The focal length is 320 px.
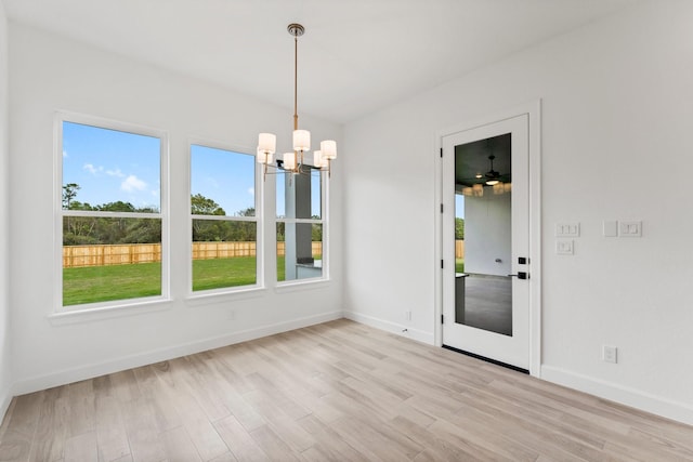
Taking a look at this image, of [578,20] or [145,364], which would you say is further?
[145,364]

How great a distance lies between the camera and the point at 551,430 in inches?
85.5

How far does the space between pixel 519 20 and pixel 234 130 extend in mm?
3118

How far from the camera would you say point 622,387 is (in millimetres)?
2490

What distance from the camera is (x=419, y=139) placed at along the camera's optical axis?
3.96 metres

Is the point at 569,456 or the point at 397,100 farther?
the point at 397,100

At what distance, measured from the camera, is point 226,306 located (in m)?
3.83

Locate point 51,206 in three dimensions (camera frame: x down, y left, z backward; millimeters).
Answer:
(-218, 2588, -2803)

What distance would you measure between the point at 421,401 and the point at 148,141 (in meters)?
3.68

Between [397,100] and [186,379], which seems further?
[397,100]

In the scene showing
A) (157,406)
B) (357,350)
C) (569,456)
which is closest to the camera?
(569,456)

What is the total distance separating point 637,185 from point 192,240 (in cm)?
418

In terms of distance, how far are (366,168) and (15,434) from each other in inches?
166

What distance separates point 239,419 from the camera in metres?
2.32

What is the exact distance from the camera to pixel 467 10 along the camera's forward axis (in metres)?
2.51

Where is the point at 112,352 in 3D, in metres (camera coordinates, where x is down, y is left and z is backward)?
(1.16, 2.24, -3.06)

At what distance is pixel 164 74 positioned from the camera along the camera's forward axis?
11.2 ft

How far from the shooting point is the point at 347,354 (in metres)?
3.53

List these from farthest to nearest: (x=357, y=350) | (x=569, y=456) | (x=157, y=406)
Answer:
(x=357, y=350) → (x=157, y=406) → (x=569, y=456)

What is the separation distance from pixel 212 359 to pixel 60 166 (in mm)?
2333

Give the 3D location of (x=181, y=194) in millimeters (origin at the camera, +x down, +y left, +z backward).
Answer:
(-407, 1824, -3529)

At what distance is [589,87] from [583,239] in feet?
4.18

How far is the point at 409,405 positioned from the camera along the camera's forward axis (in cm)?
250
